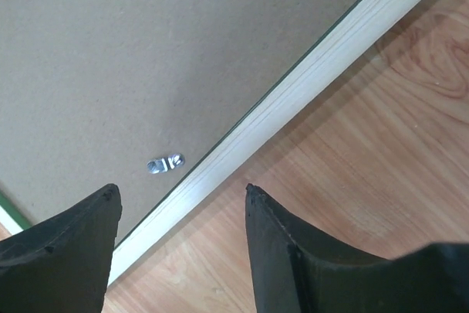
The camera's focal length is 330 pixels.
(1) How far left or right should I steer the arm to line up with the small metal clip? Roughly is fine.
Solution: Left 0.01 m.
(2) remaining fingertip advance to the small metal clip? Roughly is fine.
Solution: 0.04 m.
